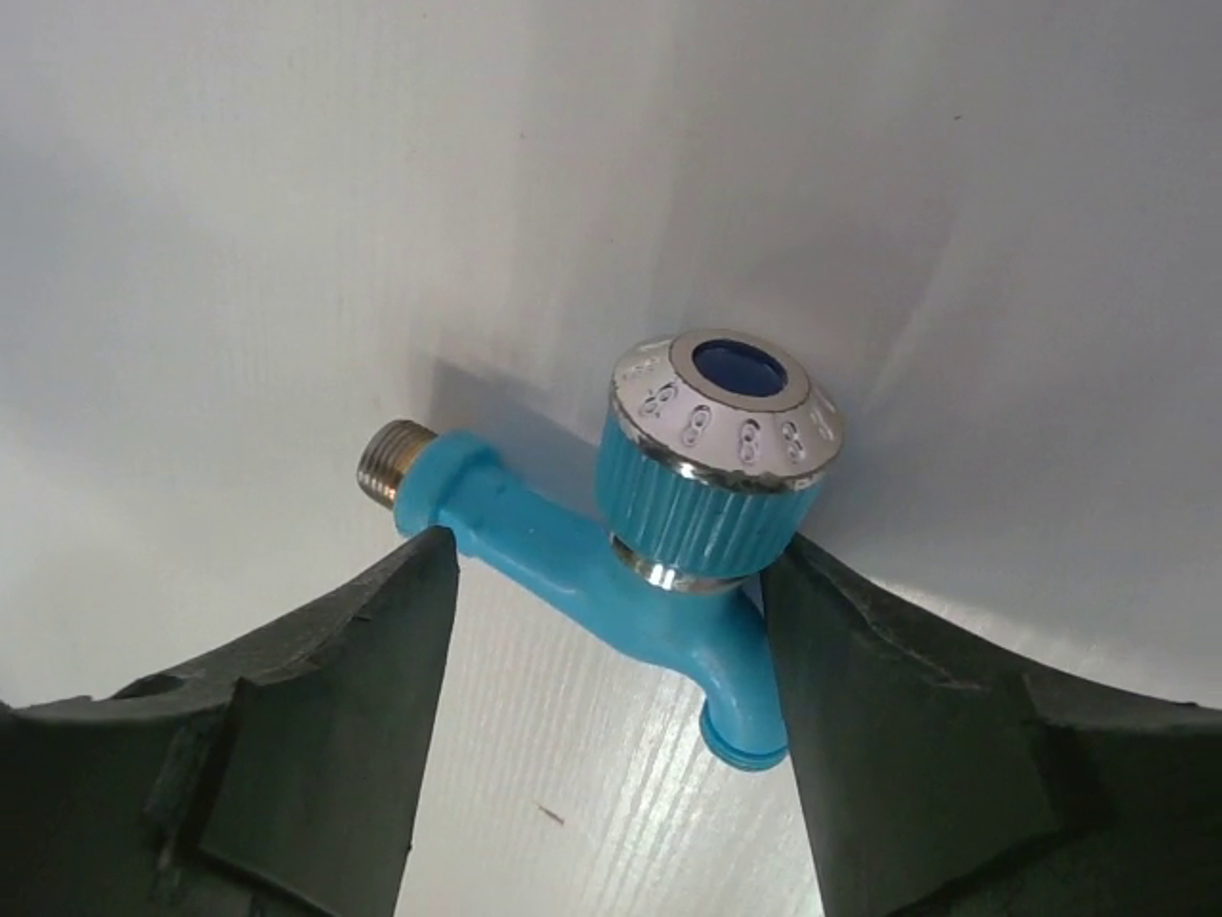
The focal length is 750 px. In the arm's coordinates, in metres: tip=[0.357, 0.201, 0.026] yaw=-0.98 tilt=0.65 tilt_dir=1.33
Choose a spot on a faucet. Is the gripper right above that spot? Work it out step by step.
Faucet: at (722, 438)
Going straight down, the gripper lands at: (607, 542)
Offset right in the picture: about 0.029 m
Offset up in the picture: about 0.035 m
Picture right, in the arm's axes = (cos(yaw), sin(yaw)) = (cos(-0.98), sin(-0.98)) = (0.557, -0.830)
Picture up, in the arm's axes = (-sin(yaw), cos(yaw)) = (0.830, 0.557)
Move = offset right * picture right + offset up * picture up = 0.029 * (0.557, -0.830) + 0.035 * (0.830, 0.557) = (0.045, -0.005) m
New position = tip + move = (0.357, 0.201) + (0.045, -0.005) = (0.402, 0.196) m
Length of the move = sqrt(0.045^2 + (-0.005)^2) = 0.045 m
Lined up (within 0.02 m)? 0.045 >= 0.02, so no
